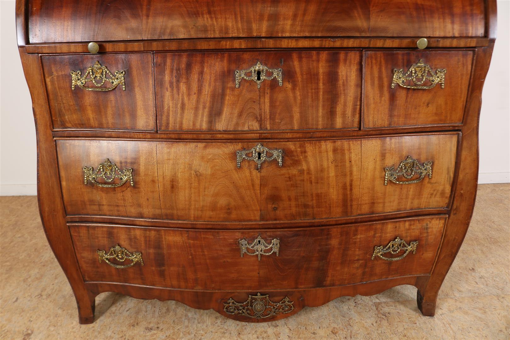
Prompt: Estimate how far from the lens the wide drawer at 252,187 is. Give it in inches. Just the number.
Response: 48.5

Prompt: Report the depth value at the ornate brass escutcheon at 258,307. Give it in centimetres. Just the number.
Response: 137.2

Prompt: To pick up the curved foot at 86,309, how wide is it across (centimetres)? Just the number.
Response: 4.6

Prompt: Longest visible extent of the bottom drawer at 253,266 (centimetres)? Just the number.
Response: 92.5

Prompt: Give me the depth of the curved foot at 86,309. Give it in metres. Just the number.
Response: 1.417

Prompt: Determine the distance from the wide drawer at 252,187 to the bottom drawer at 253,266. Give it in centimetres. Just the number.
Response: 22.0

